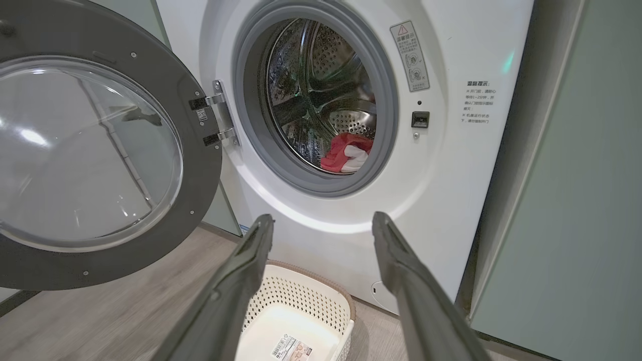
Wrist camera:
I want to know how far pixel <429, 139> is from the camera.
approx. 33.8 centimeters
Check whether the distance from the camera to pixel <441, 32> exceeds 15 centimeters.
yes
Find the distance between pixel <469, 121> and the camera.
approx. 28.6 centimeters
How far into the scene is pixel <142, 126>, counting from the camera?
approx. 41.9 centimeters
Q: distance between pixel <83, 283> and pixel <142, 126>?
approx. 30.2 centimeters
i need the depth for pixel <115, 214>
approx. 43.1 centimeters
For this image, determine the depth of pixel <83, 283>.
approx. 42.0 centimeters
